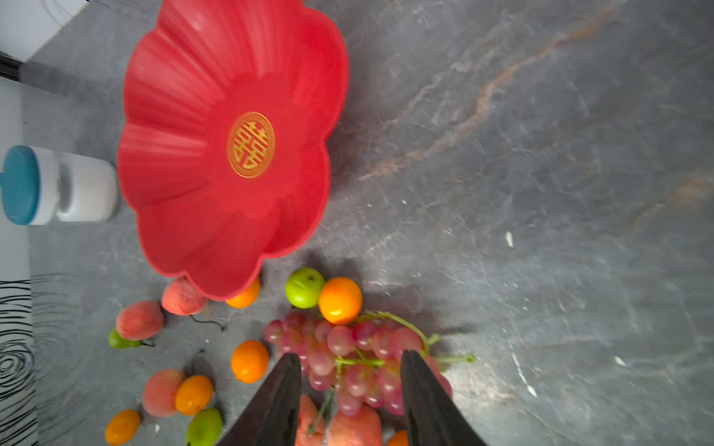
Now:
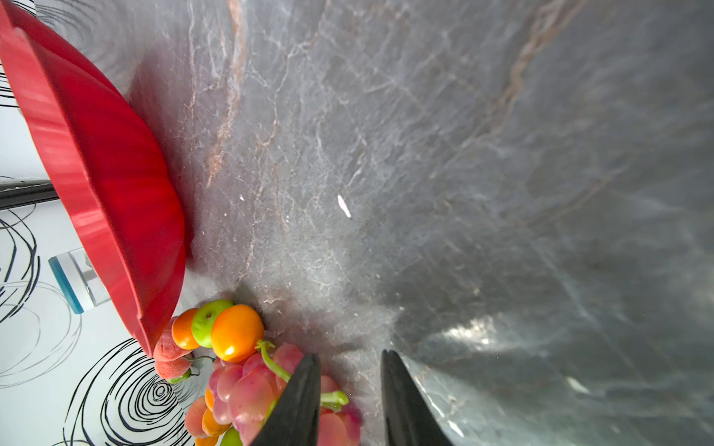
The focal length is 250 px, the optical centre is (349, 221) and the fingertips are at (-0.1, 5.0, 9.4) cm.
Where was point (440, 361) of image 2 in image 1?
[540, 345]
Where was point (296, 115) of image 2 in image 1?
[499, 178]
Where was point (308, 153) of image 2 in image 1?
[496, 201]
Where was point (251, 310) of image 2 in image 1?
[357, 286]
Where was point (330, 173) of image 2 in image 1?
[508, 218]
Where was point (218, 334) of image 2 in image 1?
[332, 296]
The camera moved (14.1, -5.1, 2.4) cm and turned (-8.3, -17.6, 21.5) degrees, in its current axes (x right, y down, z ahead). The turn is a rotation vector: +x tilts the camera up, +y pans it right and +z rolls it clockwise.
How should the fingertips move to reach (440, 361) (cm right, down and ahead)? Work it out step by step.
Same point in image 1: (540, 345)
Lens distortion: small
Without the rotation = (540, 345) rotated by (8.3, 17.6, -21.5) degrees = (732, 222)
Shift in x = 732 − 440 = 292 px
Pixels from centre = 732 − 349 = 383 px
Depth = (focal length × move right − pixels from centre × move ahead) ÷ shift = (250 × 14.1 − 383 × 2.4) ÷ 292 = (3525 − 919.2) ÷ 292 = 2605.8 ÷ 292 = 8.9 cm
Right of the camera ≈ 3.2 cm
Down from the camera ≈ 4.7 cm
Offset = (right, down, depth) − fingertips = (3.2, 4.7, 8.9) − (-0.1, 5.0, 9.4) = (3.3, -0.3, -0.5) cm
If I closed now, would that point be between the fingertips? maybe
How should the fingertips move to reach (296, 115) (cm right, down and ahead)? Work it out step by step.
Same point in image 1: (499, 178)
Lens distortion: small
Without the rotation = (499, 178) rotated by (8.3, 17.6, -21.5) degrees = (598, 32)
Shift in x = 598 − 296 = 302 px
Pixels from centre = 598 − 349 = 249 px
Depth = (focal length × move right − pixels from centre × move ahead) ÷ shift = (250 × 14.1 − 249 × 2.4) ÷ 302 = (3525 − 597.6) ÷ 302 = 2927.4 ÷ 302 = 9.7 cm
Right of the camera ≈ -2.0 cm
Down from the camera ≈ -3.8 cm
Offset = (right, down, depth) − fingertips = (-2.0, -3.8, 9.7) − (-0.1, 5.0, 9.4) = (-1.9, -8.8, 0.3) cm
If I closed now, would that point be between the fingertips? no
